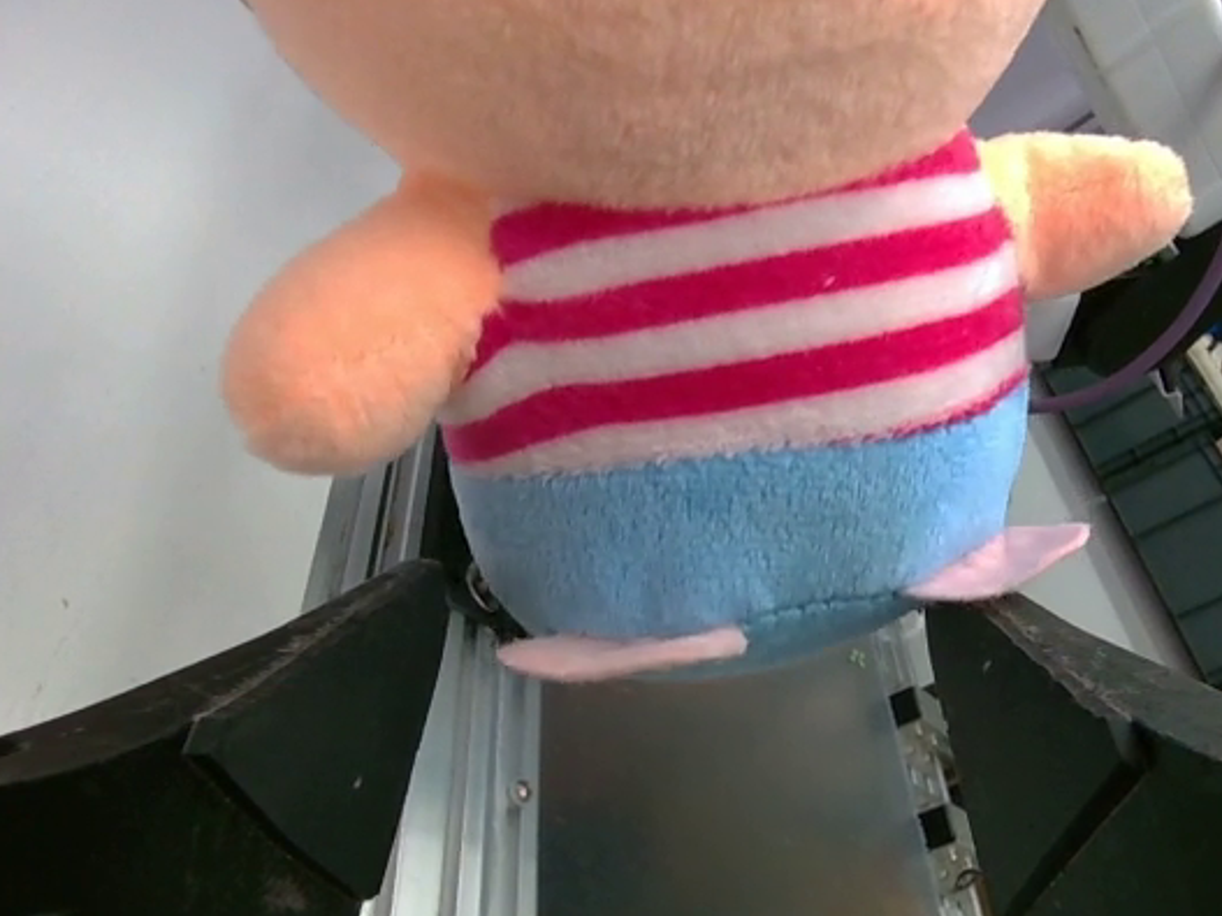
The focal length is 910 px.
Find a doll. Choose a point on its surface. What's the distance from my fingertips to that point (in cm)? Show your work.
Where the fingertips would meet: pixel (682, 573), depth ≈ 14.9 cm
Doll: pixel (699, 265), depth ≈ 10.4 cm
Ahead = object depth - fingertip depth = 10.4 - 14.9 = -4.5 cm
Right of the fingertips ≈ 0.4 cm
Down from the fingertips ≈ -4.0 cm
Total distance = √(ahead² + right² + down²) = √((-4.5)² + 0.4² + (-4.0)²) = 6.0 cm
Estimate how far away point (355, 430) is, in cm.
10.1
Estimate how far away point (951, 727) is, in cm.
13.7
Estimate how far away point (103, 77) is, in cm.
41.6
